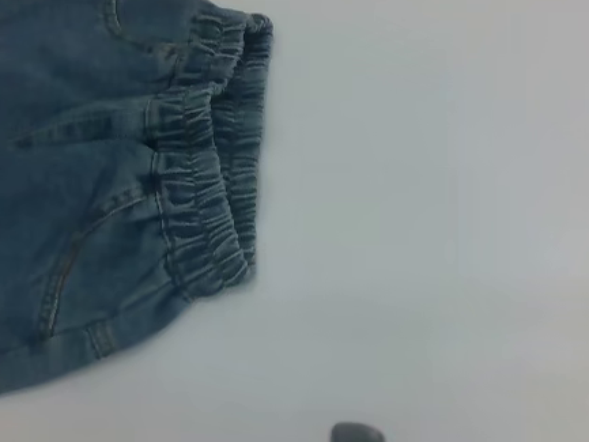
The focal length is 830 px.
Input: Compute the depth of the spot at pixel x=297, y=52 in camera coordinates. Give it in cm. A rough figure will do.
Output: Roughly 59 centimeters
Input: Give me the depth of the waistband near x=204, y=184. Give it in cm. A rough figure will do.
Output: Roughly 51 centimeters
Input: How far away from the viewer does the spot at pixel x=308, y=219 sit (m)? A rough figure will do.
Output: Roughly 0.51 meters
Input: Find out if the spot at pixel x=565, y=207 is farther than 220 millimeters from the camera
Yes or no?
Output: Yes
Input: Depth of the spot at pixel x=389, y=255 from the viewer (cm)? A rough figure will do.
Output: Roughly 49 centimeters
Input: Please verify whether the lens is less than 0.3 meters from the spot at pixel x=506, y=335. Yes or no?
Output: No
